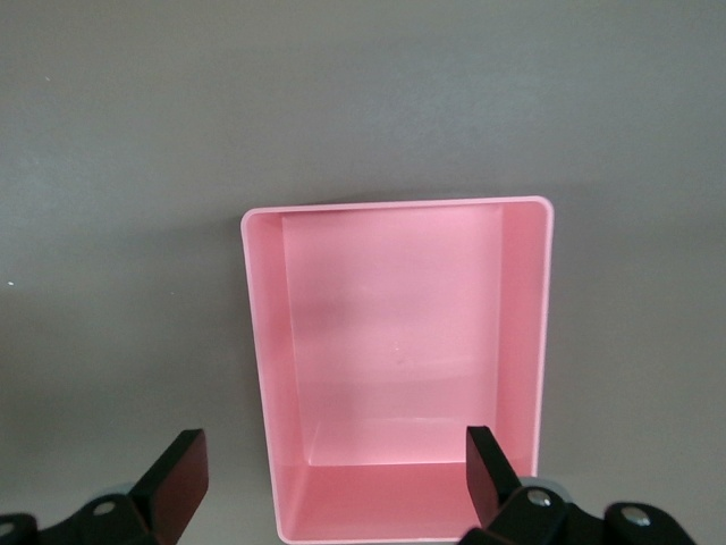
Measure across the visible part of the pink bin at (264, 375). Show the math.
Physical span ≈ 24.2 cm
Edge pixels: (258, 377), (543, 366)
Span in the image = √((543 − 258)² + (377 − 366)²) = 285 px
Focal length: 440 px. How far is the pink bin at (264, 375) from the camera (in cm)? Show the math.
Distance from the camera = focal length × physical span ÷ span in the image = 440 × 24.2 ÷ 285 = 37.4 cm
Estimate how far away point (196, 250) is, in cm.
44.7
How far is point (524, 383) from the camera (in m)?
0.40
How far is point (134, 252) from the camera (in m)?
0.45
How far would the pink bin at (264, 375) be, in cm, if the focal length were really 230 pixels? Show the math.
Distance from the camera = focal length × physical span ÷ span in the image = 230 × 24.2 ÷ 285 = 19.5 cm
